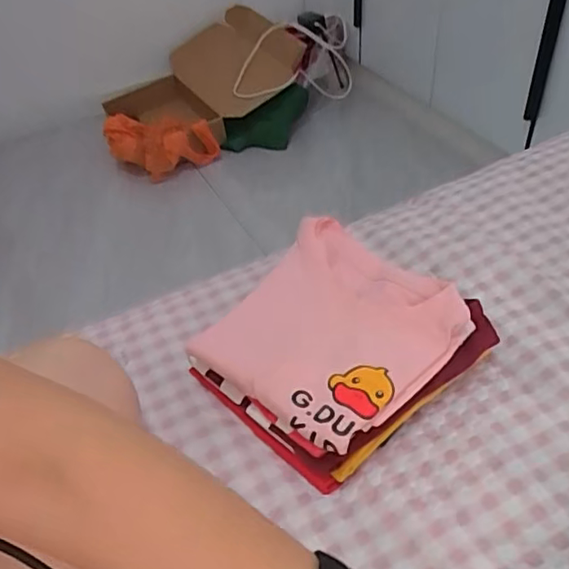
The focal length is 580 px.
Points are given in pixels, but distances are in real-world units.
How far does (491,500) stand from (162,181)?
138.8 centimetres

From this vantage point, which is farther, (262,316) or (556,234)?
(556,234)

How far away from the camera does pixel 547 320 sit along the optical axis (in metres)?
0.59

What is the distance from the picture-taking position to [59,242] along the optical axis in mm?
1896

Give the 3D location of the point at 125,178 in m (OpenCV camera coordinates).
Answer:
(-0.465, -0.311, 1.703)

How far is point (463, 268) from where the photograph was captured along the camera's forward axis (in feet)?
2.13

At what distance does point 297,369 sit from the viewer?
508 millimetres

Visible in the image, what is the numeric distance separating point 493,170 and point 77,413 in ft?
2.35

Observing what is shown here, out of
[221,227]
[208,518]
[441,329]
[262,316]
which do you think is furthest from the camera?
[221,227]

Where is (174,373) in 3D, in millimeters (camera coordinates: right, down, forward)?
(-110, 89, 581)

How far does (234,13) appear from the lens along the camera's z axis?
1819 millimetres

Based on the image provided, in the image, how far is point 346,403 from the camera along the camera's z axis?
0.48 m

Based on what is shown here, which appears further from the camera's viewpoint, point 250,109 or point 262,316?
point 250,109

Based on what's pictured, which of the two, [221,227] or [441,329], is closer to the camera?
[441,329]

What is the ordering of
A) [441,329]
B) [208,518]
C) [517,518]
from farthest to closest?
[441,329]
[517,518]
[208,518]

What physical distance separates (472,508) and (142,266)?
150.8 cm

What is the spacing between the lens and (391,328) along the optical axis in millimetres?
528

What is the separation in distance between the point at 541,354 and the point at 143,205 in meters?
1.37

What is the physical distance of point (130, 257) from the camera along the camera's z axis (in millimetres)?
1816

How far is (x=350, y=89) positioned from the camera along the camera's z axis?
1.82m

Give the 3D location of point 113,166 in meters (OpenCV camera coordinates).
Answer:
(-0.499, -0.344, 1.703)

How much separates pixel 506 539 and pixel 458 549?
3.9 cm

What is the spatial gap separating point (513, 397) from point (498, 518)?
120mm
